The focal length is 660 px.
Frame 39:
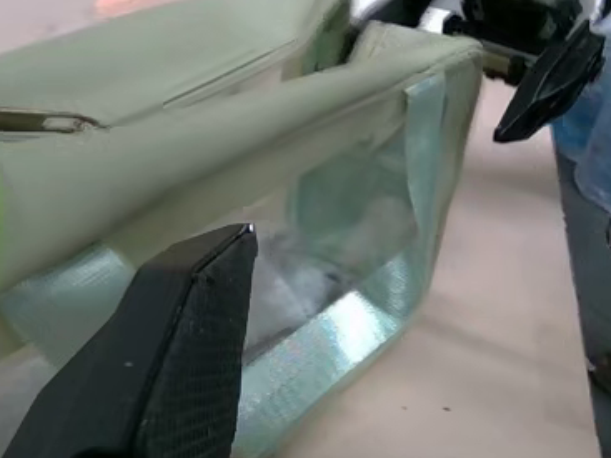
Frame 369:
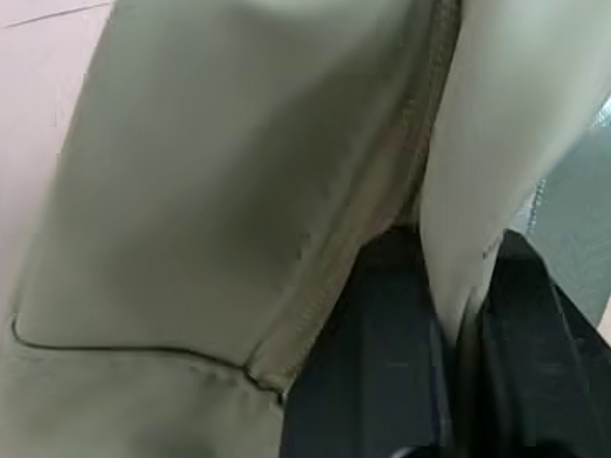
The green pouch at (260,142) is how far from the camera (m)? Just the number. 0.090
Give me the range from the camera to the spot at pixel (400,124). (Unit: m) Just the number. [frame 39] 0.229
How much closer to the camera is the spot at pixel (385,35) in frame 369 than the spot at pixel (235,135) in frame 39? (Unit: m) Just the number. 0.085
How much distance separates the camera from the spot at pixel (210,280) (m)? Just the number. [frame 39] 0.083
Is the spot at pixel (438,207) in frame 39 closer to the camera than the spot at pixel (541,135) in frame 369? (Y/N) N
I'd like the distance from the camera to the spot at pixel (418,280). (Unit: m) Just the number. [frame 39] 0.285
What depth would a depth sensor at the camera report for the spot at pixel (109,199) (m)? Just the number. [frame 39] 0.141
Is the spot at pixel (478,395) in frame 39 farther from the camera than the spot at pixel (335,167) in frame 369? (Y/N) Y
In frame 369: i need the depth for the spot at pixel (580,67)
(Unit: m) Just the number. 0.069
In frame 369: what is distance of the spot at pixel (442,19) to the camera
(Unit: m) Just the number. 0.081
